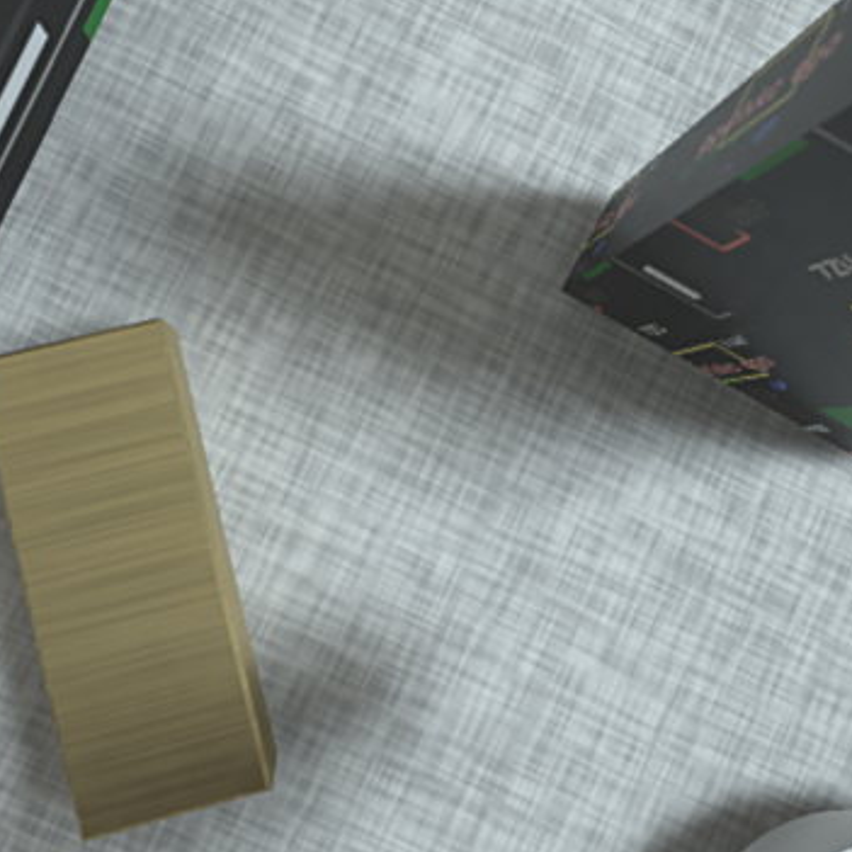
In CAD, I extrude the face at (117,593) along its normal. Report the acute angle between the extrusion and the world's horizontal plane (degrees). About 90°.
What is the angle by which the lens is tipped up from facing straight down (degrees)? About 7°.
